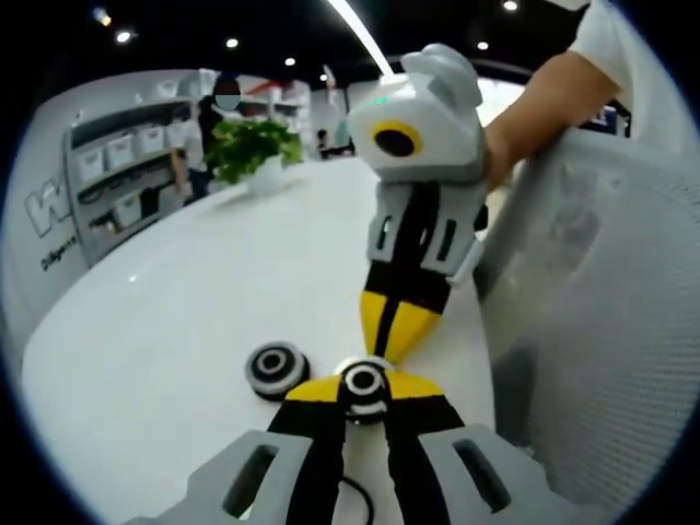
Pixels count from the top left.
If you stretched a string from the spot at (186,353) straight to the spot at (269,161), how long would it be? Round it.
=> 70 cm
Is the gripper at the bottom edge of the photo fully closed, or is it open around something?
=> Open around something
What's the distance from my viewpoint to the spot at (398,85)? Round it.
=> 10 cm
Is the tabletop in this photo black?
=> No, the tabletop is white.
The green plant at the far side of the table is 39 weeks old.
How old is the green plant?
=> The green plant is 39 weeks old.
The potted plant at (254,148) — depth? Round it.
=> 62 cm
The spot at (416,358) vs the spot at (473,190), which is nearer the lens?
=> the spot at (473,190)
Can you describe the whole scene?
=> A gripper with yellow fingertips holds a round black and silver part above a white table, while a second hand-held gripper reaches in beside it and a similar round part rests nearby. Farther back there is a green plant in a white pot, shelves with white bins, and people in a room with a dark ceiling and small lights. A grey mesh surface stands on the right, next to someone's arm.
